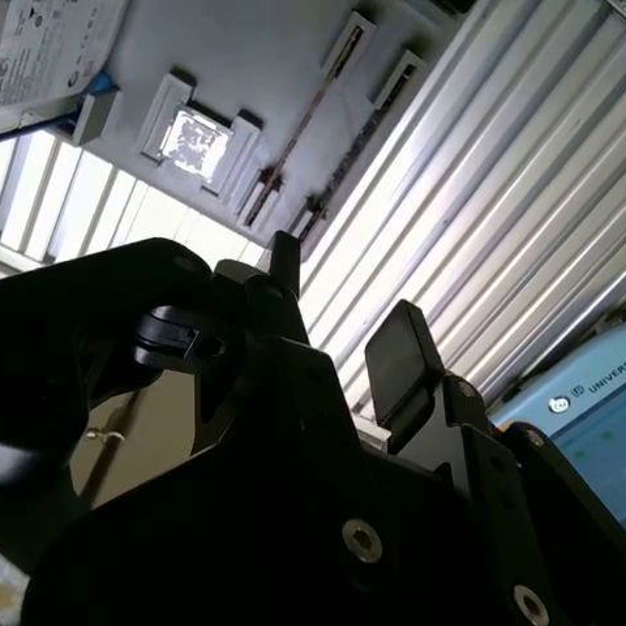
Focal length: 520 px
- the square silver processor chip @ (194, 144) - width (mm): 36
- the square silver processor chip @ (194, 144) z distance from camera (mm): 325
